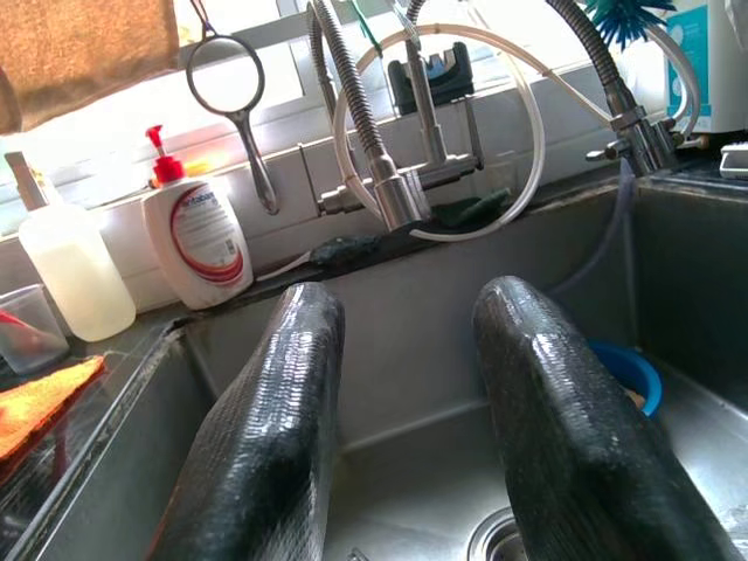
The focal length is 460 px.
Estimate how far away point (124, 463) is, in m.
0.312
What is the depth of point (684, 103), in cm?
37.4
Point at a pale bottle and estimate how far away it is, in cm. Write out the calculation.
Position in the image: (68, 268)
Edge pixels: (19, 153), (109, 335)
Span in pixels = √((109 - 19)² + (335 - 153)²) = 203 px
Actual span ≈ 19.4 cm
Depth = focal length × actual span / span in pixels = 460 × 19.4 / 203 = 44.0 cm
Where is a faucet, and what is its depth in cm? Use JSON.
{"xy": [401, 199], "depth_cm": 28.6}
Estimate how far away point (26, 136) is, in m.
0.510
